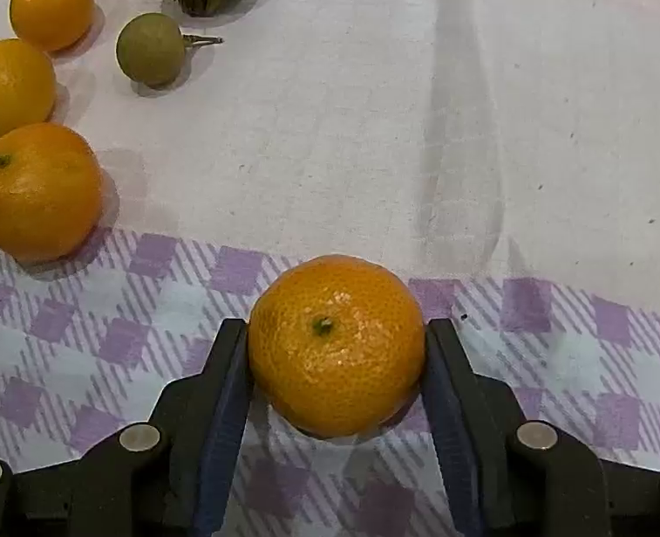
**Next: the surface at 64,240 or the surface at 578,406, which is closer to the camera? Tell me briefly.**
The surface at 578,406 is nearer the lens.

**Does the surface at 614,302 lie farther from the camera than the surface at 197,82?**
nope

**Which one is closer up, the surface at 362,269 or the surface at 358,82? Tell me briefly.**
The nearer one is the surface at 362,269.

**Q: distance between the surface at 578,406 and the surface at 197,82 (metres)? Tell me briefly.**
Close to 0.15 metres.

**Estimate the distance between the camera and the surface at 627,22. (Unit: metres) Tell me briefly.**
Approximately 0.16 metres.

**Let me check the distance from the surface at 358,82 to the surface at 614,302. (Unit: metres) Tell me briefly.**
Just about 0.10 metres.

